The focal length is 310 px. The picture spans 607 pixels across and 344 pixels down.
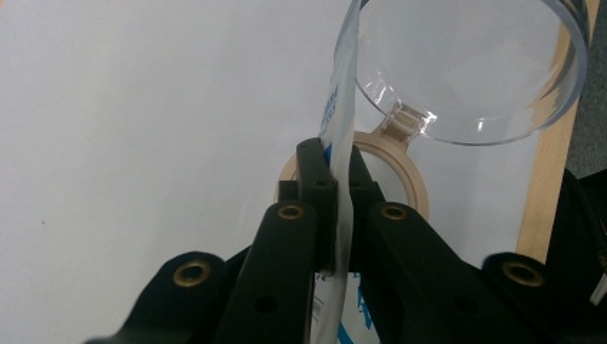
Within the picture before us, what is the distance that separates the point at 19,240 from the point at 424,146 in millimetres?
345

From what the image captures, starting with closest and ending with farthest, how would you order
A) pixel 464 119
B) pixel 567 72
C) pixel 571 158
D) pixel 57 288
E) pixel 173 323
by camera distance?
pixel 173 323 < pixel 567 72 < pixel 464 119 < pixel 57 288 < pixel 571 158

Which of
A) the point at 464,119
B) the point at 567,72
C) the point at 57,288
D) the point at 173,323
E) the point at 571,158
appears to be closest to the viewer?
the point at 173,323

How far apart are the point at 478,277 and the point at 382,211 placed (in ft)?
0.082

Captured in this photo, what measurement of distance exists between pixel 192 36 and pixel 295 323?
29.3cm

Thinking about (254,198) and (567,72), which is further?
(254,198)

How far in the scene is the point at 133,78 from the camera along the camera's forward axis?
0.908ft

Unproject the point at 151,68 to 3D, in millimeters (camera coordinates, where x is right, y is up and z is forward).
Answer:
(-136, 93, 278)

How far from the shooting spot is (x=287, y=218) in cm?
7.8

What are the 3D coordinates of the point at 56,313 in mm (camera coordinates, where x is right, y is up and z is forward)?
(-194, -112, 243)

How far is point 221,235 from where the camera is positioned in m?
0.250

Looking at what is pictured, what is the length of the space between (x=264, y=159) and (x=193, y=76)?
100 millimetres

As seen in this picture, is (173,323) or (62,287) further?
(62,287)

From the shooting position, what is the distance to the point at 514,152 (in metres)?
0.258

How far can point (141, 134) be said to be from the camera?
0.268m

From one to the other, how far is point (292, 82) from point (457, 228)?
182mm

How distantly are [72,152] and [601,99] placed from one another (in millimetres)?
1325

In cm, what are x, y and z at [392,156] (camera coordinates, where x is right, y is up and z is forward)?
(4.7, 0.8, 16.1)

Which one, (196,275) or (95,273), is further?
(95,273)

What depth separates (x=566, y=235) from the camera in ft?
1.045

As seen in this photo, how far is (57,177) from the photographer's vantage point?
0.865ft

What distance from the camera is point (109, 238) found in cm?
25.2

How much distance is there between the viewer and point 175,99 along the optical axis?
0.892ft
